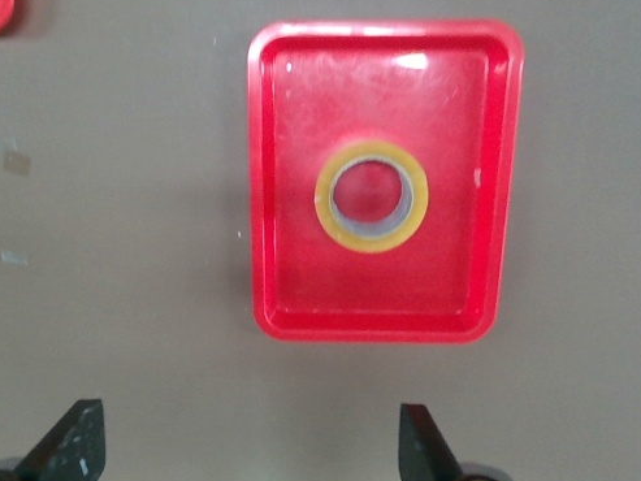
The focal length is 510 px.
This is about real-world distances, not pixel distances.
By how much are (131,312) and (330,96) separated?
338 mm

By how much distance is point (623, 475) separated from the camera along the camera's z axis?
64.6cm

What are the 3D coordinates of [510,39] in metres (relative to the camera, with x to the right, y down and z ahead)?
(0.177, -0.188, 0.477)

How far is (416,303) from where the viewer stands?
0.582 meters

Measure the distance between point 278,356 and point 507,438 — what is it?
299mm

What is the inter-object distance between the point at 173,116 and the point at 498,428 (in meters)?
0.529

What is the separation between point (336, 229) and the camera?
507 mm

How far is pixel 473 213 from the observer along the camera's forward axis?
1.810 feet

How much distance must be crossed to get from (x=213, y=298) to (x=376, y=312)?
0.617 feet

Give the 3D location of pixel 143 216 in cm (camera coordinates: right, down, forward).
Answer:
(-19.9, -2.7, 55.3)

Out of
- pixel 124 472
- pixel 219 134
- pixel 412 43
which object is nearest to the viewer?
pixel 412 43

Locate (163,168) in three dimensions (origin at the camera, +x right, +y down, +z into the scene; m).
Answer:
(-0.172, -0.079, 0.539)

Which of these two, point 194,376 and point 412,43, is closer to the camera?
point 412,43

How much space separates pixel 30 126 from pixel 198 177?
0.627 feet

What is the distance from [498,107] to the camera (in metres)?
0.502

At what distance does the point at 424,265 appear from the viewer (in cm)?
57.0

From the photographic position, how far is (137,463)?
2.107 ft

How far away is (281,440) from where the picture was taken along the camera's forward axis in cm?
63.3

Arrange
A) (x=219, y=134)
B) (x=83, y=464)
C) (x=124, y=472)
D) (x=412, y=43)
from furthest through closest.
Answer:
1. (x=124, y=472)
2. (x=219, y=134)
3. (x=412, y=43)
4. (x=83, y=464)

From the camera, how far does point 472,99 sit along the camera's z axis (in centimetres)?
52.0

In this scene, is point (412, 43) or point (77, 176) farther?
point (77, 176)

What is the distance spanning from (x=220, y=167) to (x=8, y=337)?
13.51 inches

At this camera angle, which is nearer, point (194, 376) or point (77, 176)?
point (77, 176)
